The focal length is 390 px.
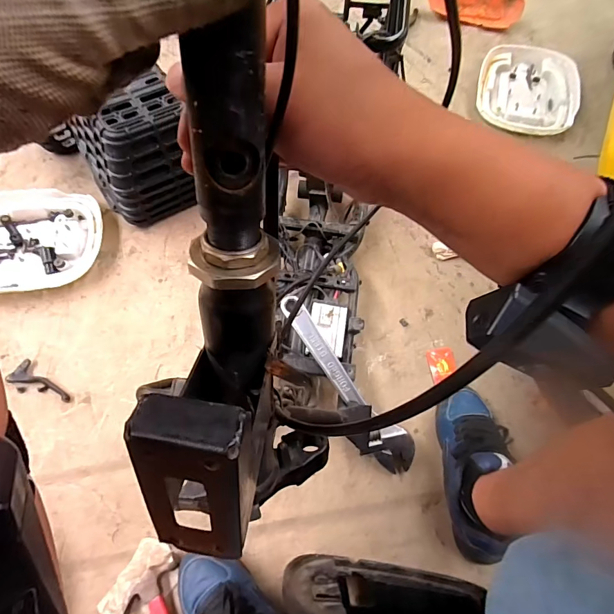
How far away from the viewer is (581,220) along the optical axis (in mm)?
169

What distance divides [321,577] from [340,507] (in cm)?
13.0

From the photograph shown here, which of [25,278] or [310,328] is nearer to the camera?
[310,328]

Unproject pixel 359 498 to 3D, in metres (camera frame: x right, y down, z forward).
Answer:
(0.094, 0.339, 0.683)

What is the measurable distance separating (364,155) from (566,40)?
1.757m

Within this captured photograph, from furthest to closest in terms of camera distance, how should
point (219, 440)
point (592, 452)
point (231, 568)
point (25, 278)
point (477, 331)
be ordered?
point (25, 278)
point (231, 568)
point (592, 452)
point (477, 331)
point (219, 440)

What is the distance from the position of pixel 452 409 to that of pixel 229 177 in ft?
2.353

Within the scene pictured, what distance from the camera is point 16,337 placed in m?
0.839

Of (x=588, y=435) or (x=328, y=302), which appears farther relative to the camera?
(x=328, y=302)

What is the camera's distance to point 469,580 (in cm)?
63.5

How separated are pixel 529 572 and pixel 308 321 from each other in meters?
0.458

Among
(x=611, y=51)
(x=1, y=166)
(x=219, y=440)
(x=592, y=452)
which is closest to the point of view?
(x=219, y=440)

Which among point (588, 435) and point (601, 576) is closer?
point (601, 576)

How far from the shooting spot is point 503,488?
467 millimetres

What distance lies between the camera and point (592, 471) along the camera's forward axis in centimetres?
29.4

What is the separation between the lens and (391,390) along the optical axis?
78.7 centimetres

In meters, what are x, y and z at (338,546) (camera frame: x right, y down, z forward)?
(0.053, 0.406, 0.653)

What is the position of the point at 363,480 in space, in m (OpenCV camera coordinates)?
(0.101, 0.313, 0.693)

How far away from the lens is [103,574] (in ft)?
2.063

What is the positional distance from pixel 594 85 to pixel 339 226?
1116mm

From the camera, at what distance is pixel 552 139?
1.141 m

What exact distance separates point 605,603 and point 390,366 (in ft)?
1.811

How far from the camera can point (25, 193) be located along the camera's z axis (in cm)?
97.3
